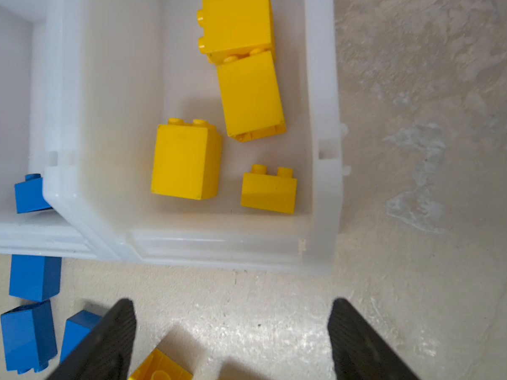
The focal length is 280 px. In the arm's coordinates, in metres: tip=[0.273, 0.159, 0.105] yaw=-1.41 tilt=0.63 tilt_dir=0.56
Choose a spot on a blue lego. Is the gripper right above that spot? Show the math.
Blue lego: pixel (27, 326)
Going straight down, the gripper lands at: (259, 272)
Error right in the image ≈ -0.181 m
Error up in the image ≈ -0.055 m
Image right, in the arm's axes = (cos(yaw), sin(yaw)) = (cos(-1.41), sin(-1.41)) = (0.160, -0.987)
Image up, in the arm's axes = (-sin(yaw), cos(yaw)) = (0.987, 0.160)
Move = error right × image right + error up × image up = -0.181 × (0.160, -0.987) + (-0.055) × (0.987, 0.160) = (-0.083, 0.170) m
Target = tip + move = (0.273, 0.159) + (-0.083, 0.170) = (0.190, 0.329) m
Distance to move = √((-0.083)² + 0.170²) = 0.189 m
Lined up (within 0.02 m)? 0.189 ≥ 0.02, so no
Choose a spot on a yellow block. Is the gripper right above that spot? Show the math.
Yellow block: pixel (187, 144)
Going straight down, the gripper lands at: (259, 272)
Error right in the image ≈ -0.040 m
Error up in the image ≈ 0.064 m
Image right, in the arm's axes = (cos(yaw), sin(yaw)) = (cos(-1.41), sin(-1.41)) = (0.160, -0.987)
Image up, in the arm's axes = (-sin(yaw), cos(yaw)) = (0.987, 0.160)
Move = error right × image right + error up × image up = -0.040 × (0.160, -0.987) + 0.064 × (0.987, 0.160) = (0.057, 0.050) m
Target = tip + move = (0.273, 0.159) + (0.057, 0.050) = (0.330, 0.209) m
Distance to move = √(0.057² + 0.050²) = 0.076 m
Lined up (within 0.02 m)? 0.076 ≥ 0.02, so no
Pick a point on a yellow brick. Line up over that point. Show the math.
Yellow brick: pixel (235, 17)
Going straight down, the gripper lands at: (259, 272)
Error right in the image ≈ -0.011 m
Error up in the image ≈ 0.130 m
Image right, in the arm's axes = (cos(yaw), sin(yaw)) = (cos(-1.41), sin(-1.41)) = (0.160, -0.987)
Image up, in the arm's axes = (-sin(yaw), cos(yaw)) = (0.987, 0.160)
Move = error right × image right + error up × image up = -0.011 × (0.160, -0.987) + 0.130 × (0.987, 0.160) = (0.127, 0.032) m
Target = tip + move = (0.273, 0.159) + (0.127, 0.032) = (0.400, 0.191) m
Distance to move = √(0.127² + 0.032²) = 0.131 m
Already lined up (within 0.02 m)? 0.131 ≥ 0.02, so no
